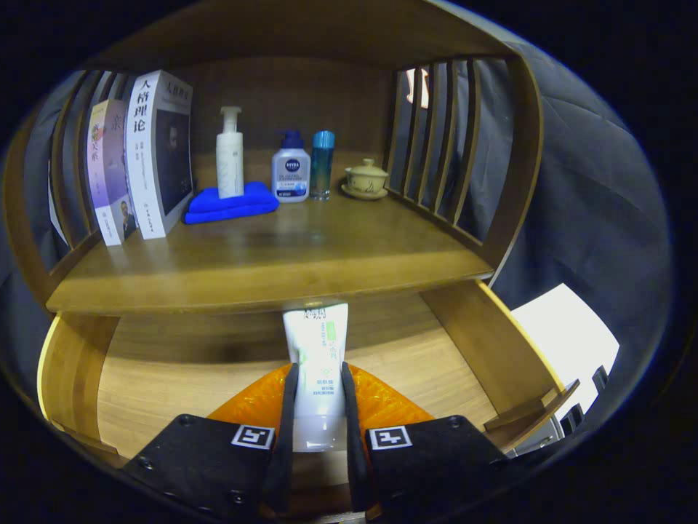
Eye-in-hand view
Operator: State how much farther from the camera the bottles seen at (290, 171) is than the open drawer seen at (182, 378). Roughly is fine.
Robot: From the viewpoint, the bottles seen at (290, 171) is farther than the open drawer seen at (182, 378) by approximately 152 mm.
Operator: The bottles seen at (290, 171) from the surface at (191, 353), distance? Roughly is fine.
Robot: The straight-line distance between the bottles seen at (290, 171) and the surface at (191, 353) is 321 mm.
Operator: What's the camera's distance to the blue cloth seen at (230, 204)? Roughly is fine.
Robot: The distance between the lens and the blue cloth seen at (230, 204) is 288 mm.
